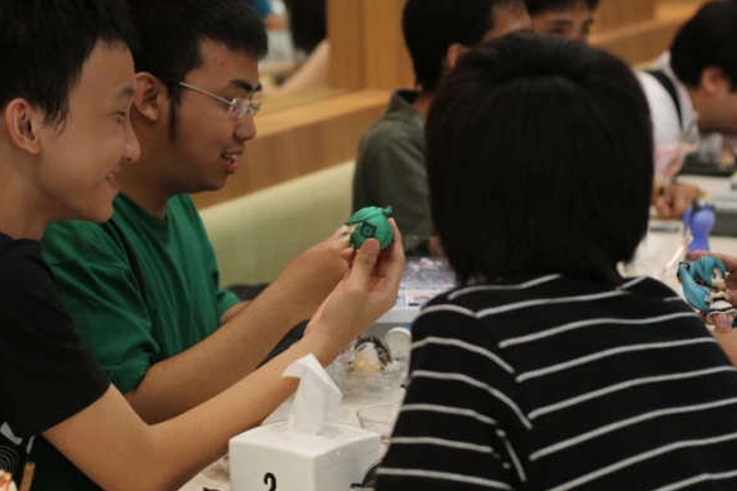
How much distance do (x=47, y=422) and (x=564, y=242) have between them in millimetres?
749

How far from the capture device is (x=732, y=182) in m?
4.15

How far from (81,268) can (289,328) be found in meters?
0.39

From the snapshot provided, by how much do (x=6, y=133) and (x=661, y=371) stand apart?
3.16 ft

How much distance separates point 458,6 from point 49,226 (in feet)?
5.15

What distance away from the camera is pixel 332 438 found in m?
1.86

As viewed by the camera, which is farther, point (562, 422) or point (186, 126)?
point (186, 126)

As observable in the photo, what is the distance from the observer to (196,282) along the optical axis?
8.55 ft

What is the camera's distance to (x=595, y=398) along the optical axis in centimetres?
131

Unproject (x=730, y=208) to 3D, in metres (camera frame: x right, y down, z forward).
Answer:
(0.98, -0.10, 3.71)

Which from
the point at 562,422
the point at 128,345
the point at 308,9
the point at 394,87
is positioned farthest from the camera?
the point at 308,9

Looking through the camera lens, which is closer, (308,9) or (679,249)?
(679,249)

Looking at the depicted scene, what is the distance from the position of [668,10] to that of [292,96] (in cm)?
385

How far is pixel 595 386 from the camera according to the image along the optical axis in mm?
1316

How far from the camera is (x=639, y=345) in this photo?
1.35 meters

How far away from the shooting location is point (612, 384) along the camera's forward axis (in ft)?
4.35

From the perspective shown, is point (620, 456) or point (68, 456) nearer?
point (620, 456)

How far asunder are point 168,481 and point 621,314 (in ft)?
2.56

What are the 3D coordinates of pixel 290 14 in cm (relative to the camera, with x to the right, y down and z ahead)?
(-37, -111, 650)

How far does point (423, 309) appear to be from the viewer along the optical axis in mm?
1350

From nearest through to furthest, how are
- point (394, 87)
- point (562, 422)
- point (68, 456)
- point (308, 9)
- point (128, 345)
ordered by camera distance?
point (562, 422) → point (68, 456) → point (128, 345) → point (394, 87) → point (308, 9)

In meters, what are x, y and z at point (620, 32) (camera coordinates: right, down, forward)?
(1.21, -1.03, 6.56)

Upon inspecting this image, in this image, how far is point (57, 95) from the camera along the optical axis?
1.85 meters
